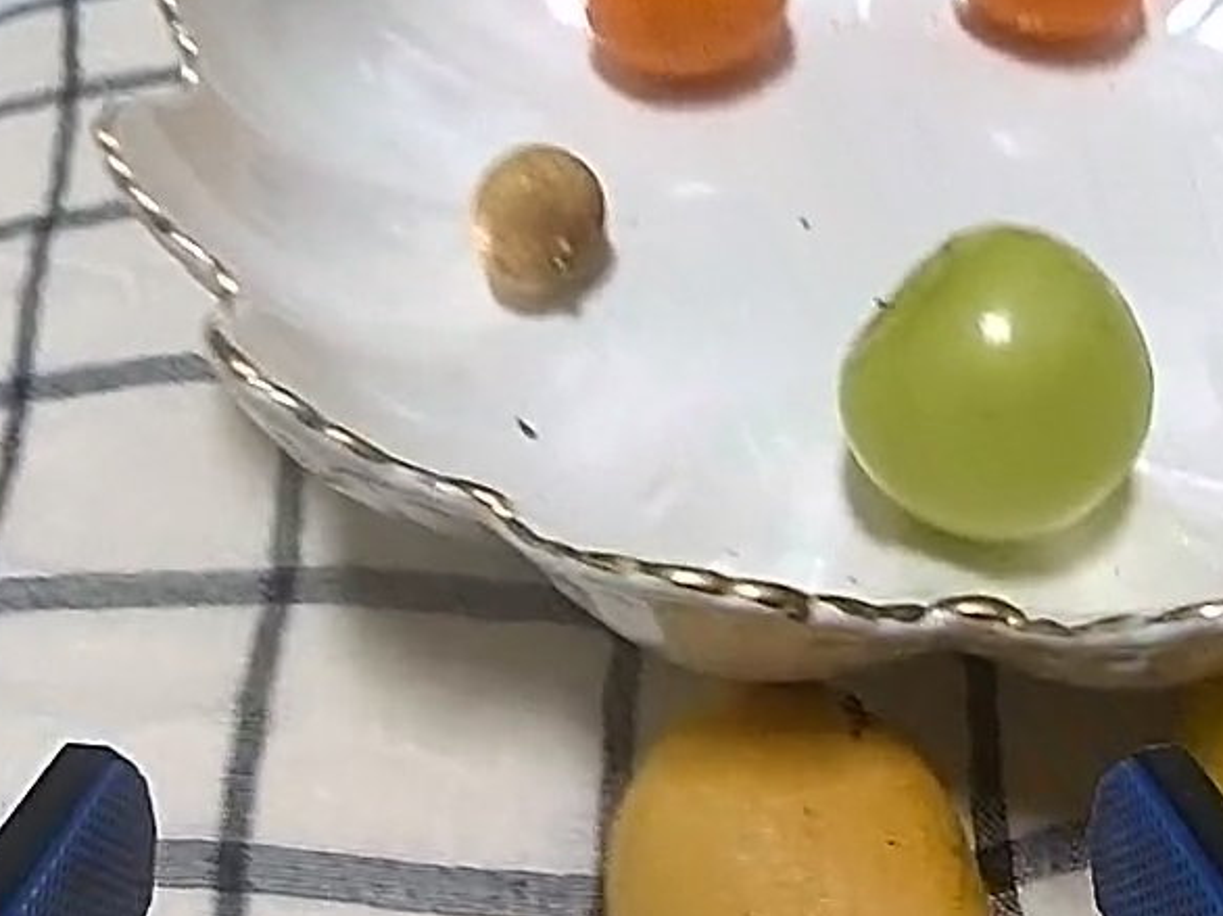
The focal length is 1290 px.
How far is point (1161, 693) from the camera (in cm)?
19.3
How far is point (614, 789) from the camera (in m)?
0.19
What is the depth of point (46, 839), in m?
0.09
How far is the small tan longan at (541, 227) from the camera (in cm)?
24.2
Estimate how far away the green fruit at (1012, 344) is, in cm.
19.3
